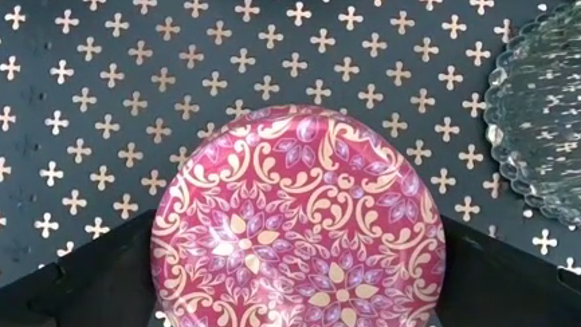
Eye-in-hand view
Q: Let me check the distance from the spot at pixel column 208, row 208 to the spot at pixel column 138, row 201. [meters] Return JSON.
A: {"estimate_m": 0.05}
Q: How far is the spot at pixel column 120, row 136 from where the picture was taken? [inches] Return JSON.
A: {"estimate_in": 5}
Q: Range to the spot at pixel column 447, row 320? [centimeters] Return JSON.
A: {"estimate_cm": 10}
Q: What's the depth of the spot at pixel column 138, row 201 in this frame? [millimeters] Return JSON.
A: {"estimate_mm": 131}
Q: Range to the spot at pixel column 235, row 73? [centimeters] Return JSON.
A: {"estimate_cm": 13}
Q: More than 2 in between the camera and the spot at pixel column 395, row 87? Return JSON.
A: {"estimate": true}
